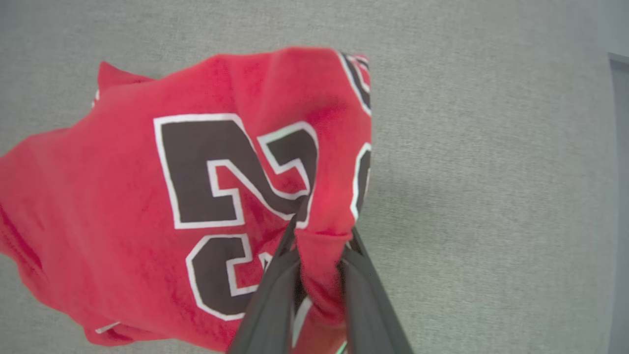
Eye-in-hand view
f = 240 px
The spot at (417, 141) or the spot at (41, 147): which one is nearer the camera?
The spot at (41, 147)
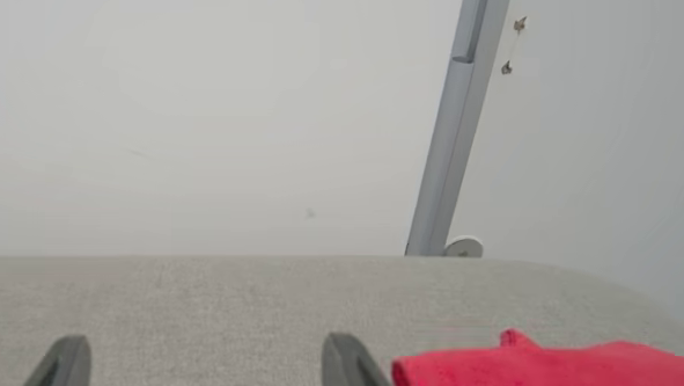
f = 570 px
The spot at (183, 378) or the spot at (75, 175): which one is nearer the camera?
The spot at (183, 378)
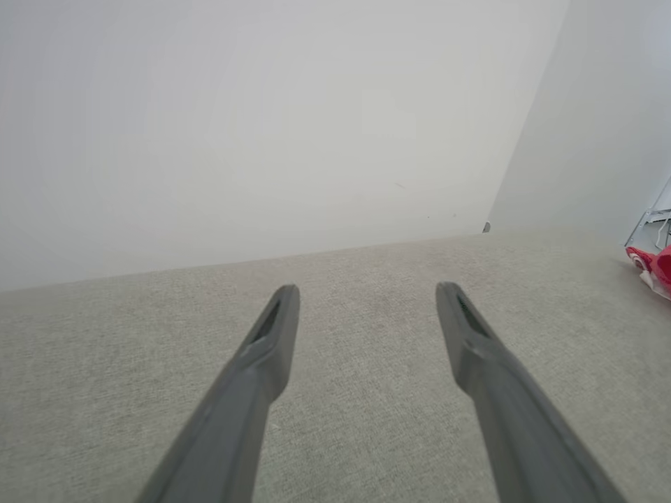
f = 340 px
The spot at (499, 89) or the spot at (628, 341): which one is nearer the camera?
The spot at (628, 341)
